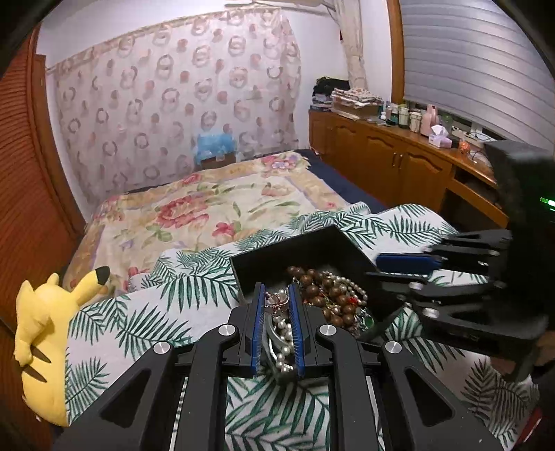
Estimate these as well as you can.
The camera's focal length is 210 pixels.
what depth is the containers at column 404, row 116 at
1259 millimeters
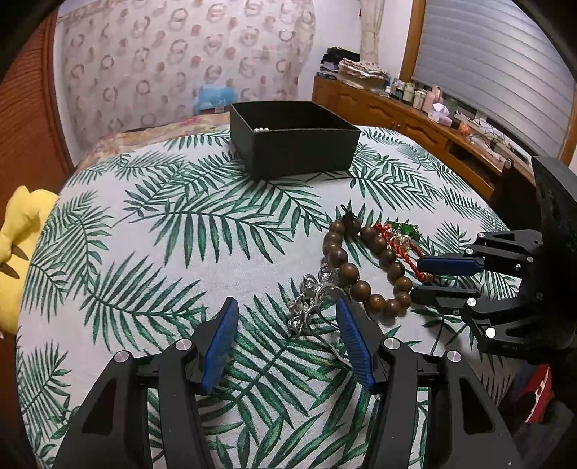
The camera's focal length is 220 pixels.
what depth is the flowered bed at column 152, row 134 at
992 millimeters
